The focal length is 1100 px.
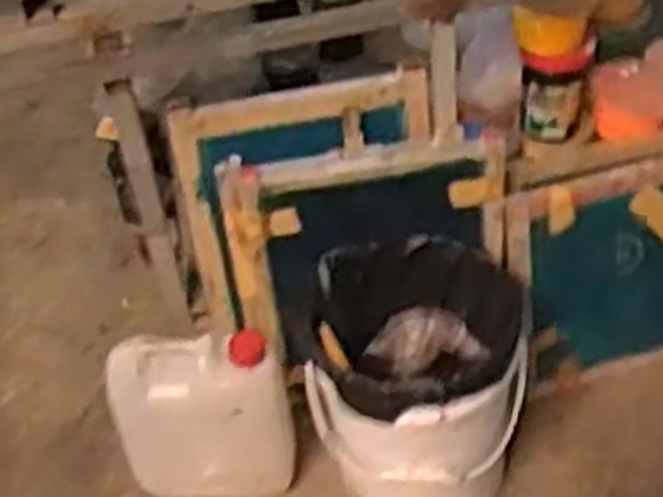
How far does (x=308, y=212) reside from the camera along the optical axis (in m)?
1.668

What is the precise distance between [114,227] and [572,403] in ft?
3.199

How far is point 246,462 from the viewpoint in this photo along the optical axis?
1683mm

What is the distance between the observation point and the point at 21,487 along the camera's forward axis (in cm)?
181.3

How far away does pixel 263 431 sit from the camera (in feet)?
5.478

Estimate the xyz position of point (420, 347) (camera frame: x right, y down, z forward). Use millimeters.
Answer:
(133, 150, 1705)

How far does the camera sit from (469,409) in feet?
4.980

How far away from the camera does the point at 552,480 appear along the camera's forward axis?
177.1cm

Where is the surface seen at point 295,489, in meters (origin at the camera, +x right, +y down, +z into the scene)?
(-0.061, 0.386, 1.792)

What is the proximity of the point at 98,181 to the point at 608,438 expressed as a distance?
130.1cm

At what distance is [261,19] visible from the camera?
7.608ft

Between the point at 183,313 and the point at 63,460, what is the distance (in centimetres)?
32.7

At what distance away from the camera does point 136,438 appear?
66.60 inches

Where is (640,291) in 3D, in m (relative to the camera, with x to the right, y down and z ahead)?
(0.493, 0.068, 1.817)

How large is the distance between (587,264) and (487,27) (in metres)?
0.432

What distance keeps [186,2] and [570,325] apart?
2.640 feet

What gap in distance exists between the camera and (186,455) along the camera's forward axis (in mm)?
1706
